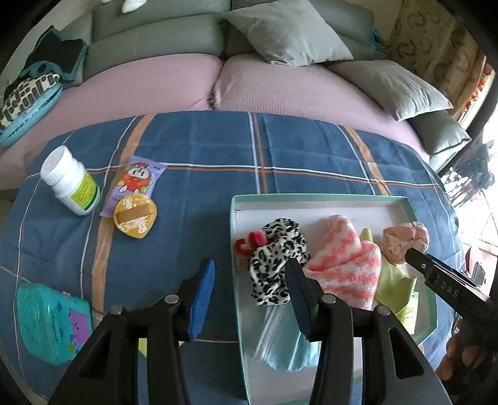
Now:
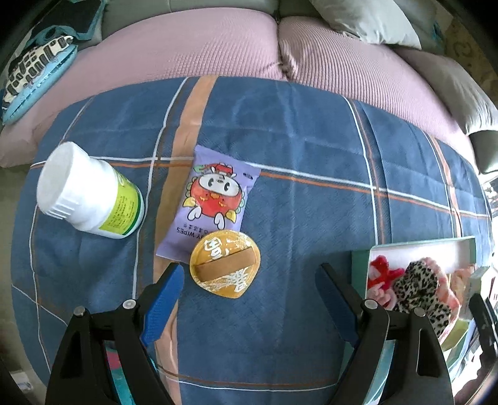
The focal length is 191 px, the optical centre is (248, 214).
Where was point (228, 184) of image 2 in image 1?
[143, 172]
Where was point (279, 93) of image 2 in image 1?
[192, 118]
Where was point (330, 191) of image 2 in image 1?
[216, 173]
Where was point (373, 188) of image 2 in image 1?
[257, 168]
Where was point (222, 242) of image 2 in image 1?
[132, 199]
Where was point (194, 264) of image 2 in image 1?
[116, 213]
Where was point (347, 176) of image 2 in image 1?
[233, 162]
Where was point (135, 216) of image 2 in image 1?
[93, 198]
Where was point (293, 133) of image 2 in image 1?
[194, 142]
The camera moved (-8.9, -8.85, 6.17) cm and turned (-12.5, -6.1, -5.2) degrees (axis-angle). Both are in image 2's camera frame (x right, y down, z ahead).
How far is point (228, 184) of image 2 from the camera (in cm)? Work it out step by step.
Match in image 1: (143, 172)
Lens distortion: too large to triangulate
Depth ≈ 15.1 cm
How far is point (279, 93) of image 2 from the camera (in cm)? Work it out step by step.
Match in image 1: (192, 118)
Lens distortion: too large to triangulate
Depth ≈ 20.6 cm
